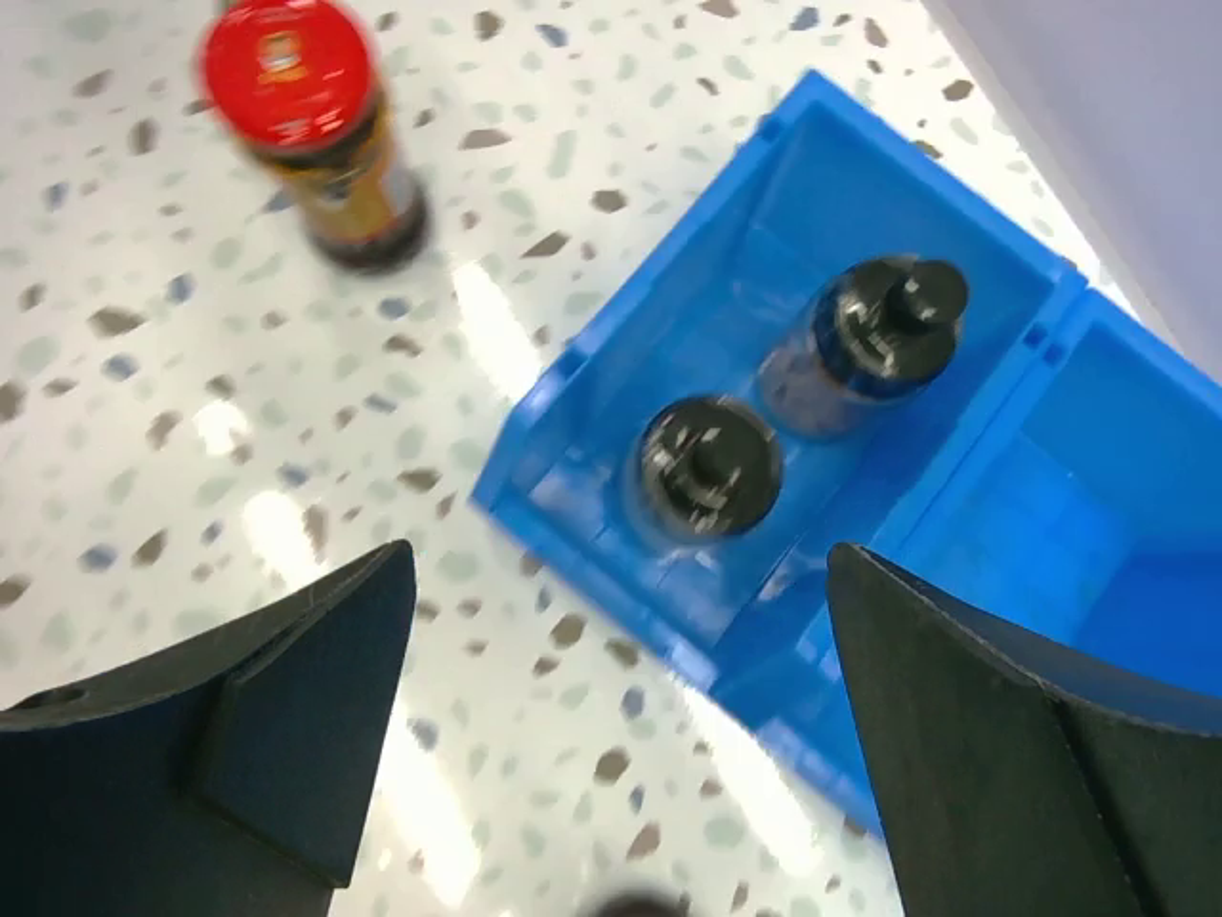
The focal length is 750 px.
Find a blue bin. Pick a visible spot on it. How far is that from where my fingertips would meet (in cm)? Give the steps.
Where the fingertips would meet: at (619, 560), depth ≈ 14.9 cm
Blue bin: at (961, 486), depth ≈ 30.0 cm
Forward = object depth - fingertip depth = 30.0 - 14.9 = 15.1 cm
Right of the fingertips ≈ 13.6 cm
Down from the fingertips ≈ -1.2 cm
Distance = √(forward² + right² + down²) = √(15.1² + 13.6² + (-1.2)²) = 20.4 cm
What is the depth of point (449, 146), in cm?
42.5
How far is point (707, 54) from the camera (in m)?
0.447
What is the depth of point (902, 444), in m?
0.351
